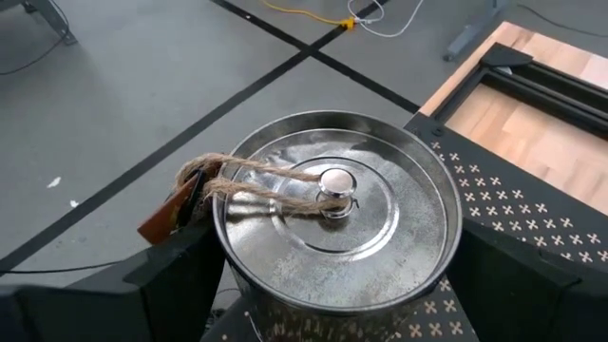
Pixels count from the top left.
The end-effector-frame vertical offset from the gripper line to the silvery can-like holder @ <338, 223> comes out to 0.8 cm up.
